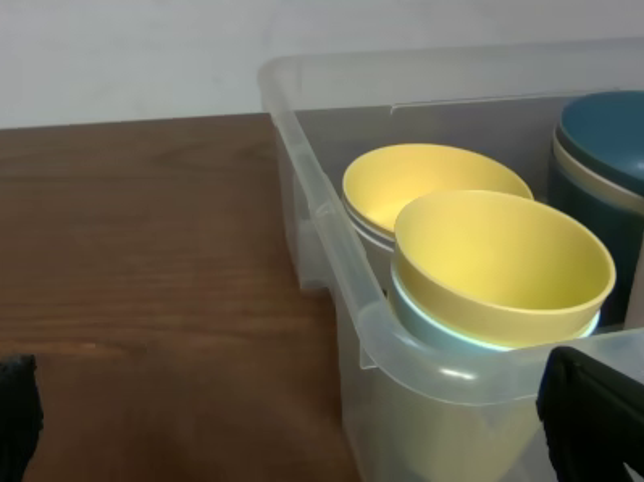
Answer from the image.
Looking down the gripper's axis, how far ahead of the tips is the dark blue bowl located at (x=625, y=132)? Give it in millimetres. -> 313 mm
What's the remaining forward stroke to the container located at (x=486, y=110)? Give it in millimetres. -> 318 mm
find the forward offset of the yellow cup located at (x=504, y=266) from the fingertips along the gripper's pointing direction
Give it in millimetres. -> 113 mm
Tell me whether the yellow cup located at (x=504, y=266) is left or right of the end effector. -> right
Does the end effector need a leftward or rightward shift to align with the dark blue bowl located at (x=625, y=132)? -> right
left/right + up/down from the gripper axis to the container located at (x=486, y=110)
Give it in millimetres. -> right 158 mm, then down 47 mm
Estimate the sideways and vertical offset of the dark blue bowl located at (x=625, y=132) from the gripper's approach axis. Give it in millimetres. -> right 268 mm, then down 63 mm
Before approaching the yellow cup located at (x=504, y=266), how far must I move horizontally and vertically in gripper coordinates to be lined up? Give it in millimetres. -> right 95 mm, then down 52 mm
